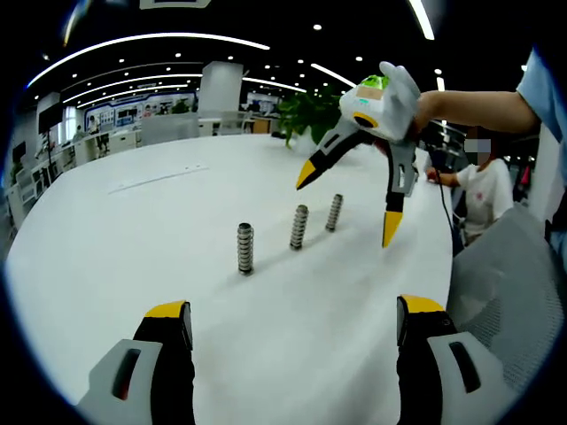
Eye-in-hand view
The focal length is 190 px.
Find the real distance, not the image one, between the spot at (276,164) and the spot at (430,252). About 48.1 cm.
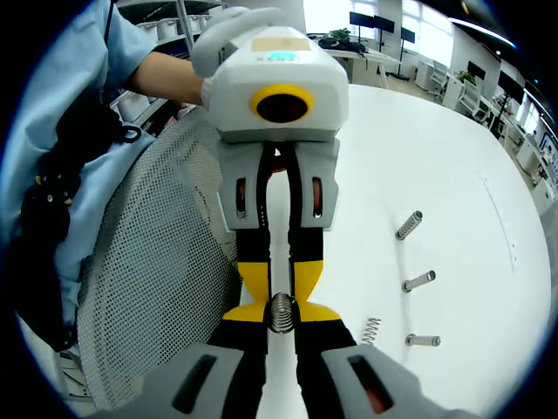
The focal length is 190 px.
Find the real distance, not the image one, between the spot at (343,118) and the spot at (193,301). About 24.8 cm.
